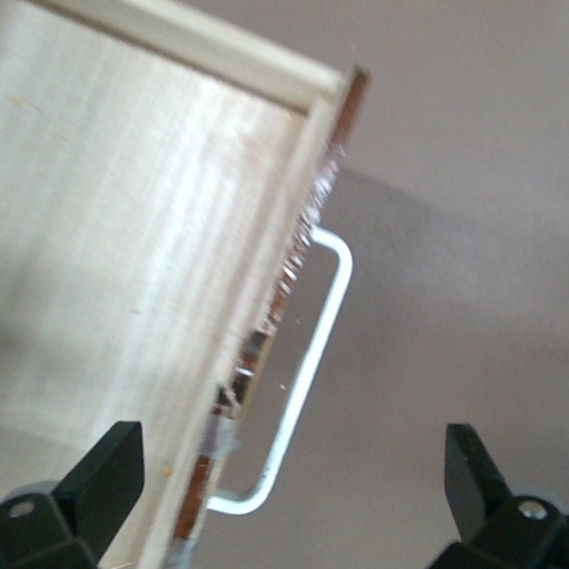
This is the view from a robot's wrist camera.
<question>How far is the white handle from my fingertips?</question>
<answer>20.2 cm.</answer>
